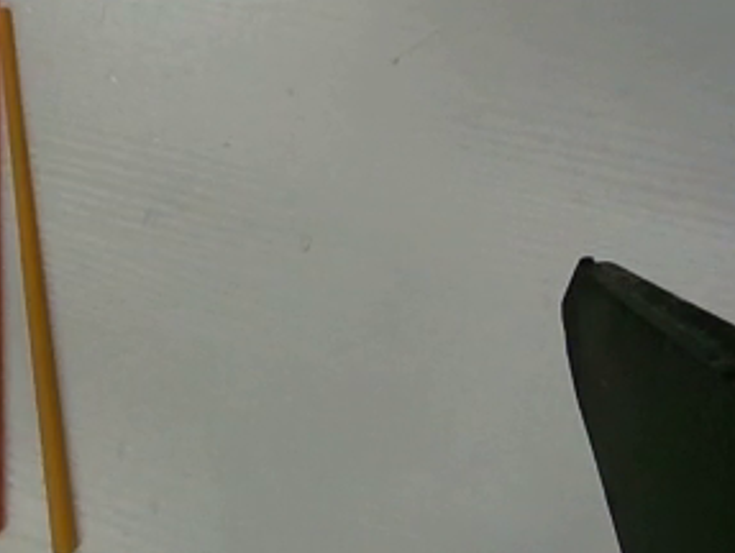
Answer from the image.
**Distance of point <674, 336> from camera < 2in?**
No.

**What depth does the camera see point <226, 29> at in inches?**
13.1in.

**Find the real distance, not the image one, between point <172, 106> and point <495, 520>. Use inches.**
6.8in.

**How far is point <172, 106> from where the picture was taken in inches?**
13.2in.

